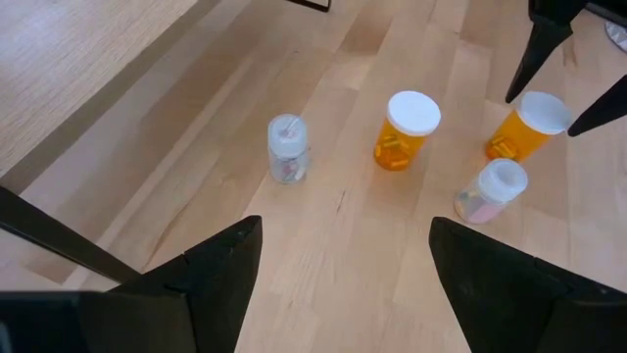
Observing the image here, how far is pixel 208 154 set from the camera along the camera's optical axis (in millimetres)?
308

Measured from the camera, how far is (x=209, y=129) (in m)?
0.32

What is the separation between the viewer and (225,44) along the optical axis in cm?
38.8

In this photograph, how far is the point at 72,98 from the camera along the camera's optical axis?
14.0cm

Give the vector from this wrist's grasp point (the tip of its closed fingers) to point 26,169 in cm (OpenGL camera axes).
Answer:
(-12.6, 2.3, -1.7)

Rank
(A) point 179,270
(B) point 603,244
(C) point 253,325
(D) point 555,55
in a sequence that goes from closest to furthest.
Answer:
1. (A) point 179,270
2. (C) point 253,325
3. (B) point 603,244
4. (D) point 555,55

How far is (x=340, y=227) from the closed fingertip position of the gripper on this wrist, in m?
0.18

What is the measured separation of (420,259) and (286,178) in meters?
0.14

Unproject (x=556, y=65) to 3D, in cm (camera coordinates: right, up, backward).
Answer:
(33.7, 16.0, -43.9)

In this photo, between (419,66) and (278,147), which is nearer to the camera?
(278,147)

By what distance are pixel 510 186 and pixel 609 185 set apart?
0.18m

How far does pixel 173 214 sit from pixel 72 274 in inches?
3.29

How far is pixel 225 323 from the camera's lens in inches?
3.14

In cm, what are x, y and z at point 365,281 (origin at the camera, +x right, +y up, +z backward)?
(4.2, -8.5, -26.5)

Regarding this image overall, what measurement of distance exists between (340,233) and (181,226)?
13.8cm

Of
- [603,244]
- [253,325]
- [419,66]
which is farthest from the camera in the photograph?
[419,66]

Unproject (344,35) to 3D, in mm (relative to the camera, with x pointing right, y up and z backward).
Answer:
(38, 191, -420)

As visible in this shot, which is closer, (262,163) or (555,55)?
(262,163)

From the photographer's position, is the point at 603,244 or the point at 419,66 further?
the point at 419,66

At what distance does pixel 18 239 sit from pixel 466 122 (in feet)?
1.44

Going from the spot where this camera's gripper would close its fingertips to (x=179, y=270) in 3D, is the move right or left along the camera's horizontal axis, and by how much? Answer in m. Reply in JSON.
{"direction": "left", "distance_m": 0.040}

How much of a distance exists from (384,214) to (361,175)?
4.5 centimetres

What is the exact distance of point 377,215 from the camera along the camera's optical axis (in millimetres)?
293

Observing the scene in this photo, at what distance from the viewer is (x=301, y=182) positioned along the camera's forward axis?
30.2cm

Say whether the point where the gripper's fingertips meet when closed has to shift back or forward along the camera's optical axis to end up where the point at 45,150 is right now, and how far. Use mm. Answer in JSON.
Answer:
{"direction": "forward", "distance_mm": 21}

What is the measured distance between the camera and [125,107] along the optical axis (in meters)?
0.33

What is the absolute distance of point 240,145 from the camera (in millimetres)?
316
